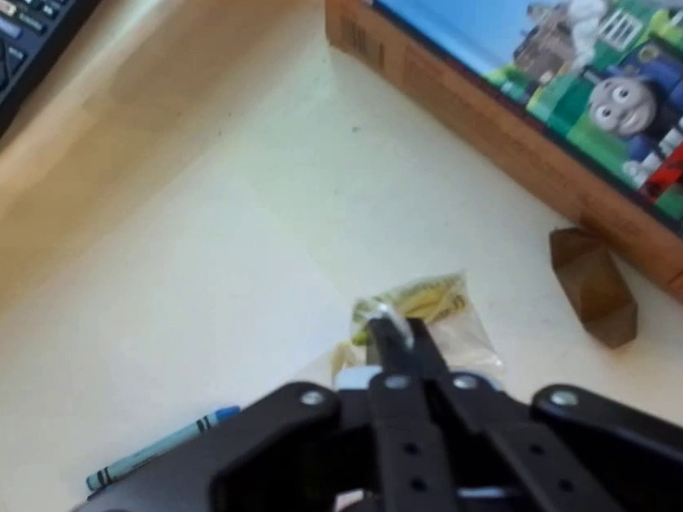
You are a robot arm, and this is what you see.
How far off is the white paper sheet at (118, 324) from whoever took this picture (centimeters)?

Somewhere near 34.4 centimeters.

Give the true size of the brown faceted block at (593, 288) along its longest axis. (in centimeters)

I'd put the brown faceted block at (593, 288) at 6.3 centimeters.

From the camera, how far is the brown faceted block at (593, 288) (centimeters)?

Approximately 29.0 centimeters.

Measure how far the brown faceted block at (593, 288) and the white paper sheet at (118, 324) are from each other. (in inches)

The distance is about 10.0 inches.

